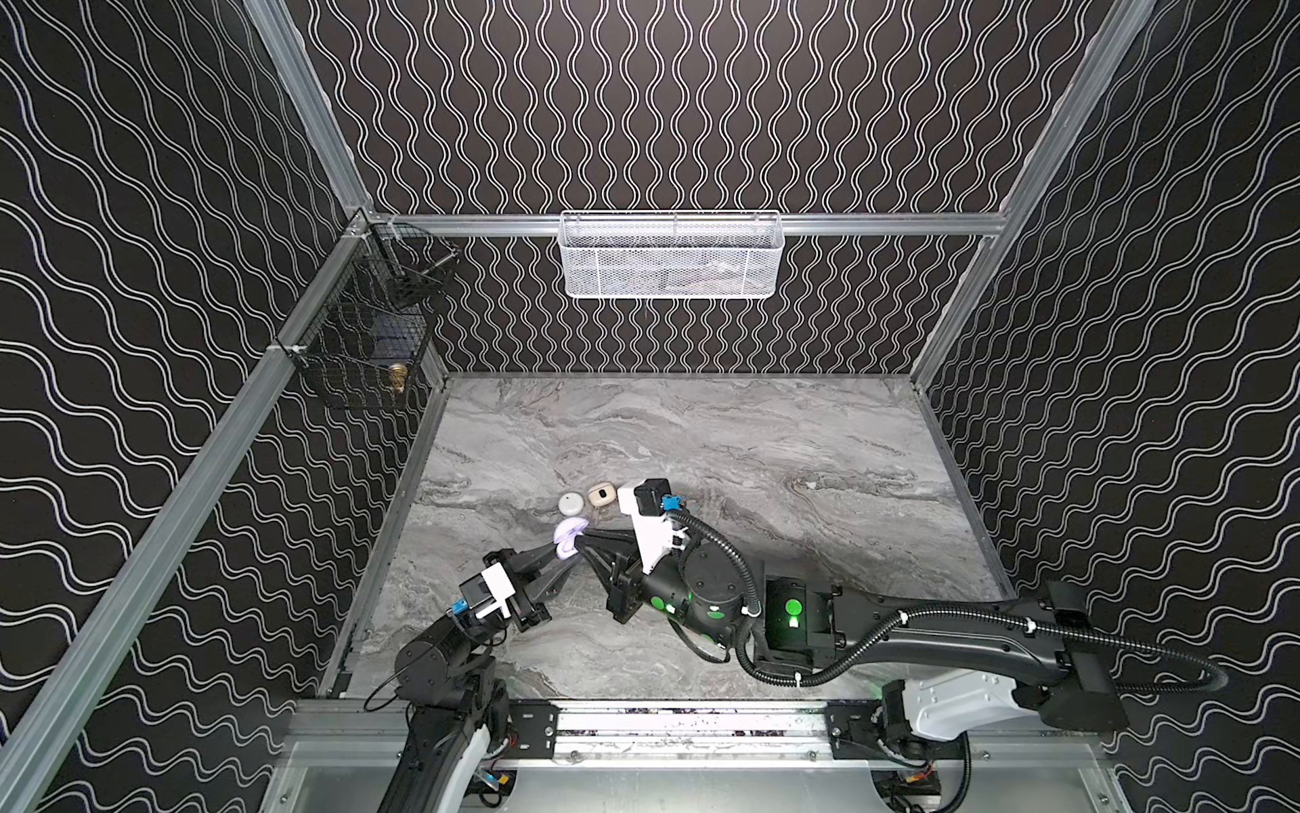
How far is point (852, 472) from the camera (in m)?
1.056
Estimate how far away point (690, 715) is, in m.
0.785
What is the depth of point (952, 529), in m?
0.976
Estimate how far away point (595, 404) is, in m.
1.172
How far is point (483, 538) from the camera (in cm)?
96.6
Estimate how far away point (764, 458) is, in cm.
108.7
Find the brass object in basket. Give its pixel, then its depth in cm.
(397, 370), 83.1 cm
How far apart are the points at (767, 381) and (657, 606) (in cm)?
81.3
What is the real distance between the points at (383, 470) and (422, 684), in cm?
62.4
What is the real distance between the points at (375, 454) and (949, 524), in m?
1.141
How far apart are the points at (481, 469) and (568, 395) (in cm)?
26.5
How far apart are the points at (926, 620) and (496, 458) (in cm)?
86.4
